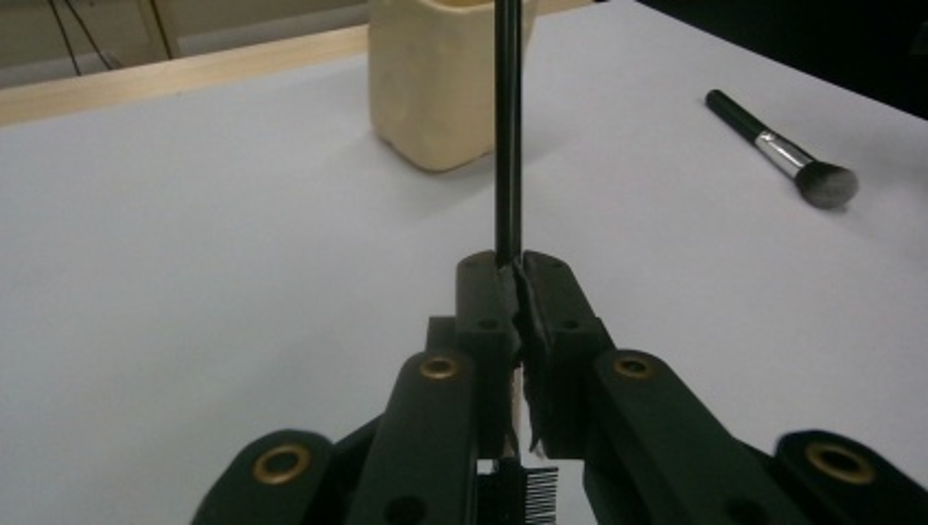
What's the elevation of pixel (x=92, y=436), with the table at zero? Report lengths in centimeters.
0.0 cm
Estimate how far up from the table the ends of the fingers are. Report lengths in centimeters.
11.0 cm
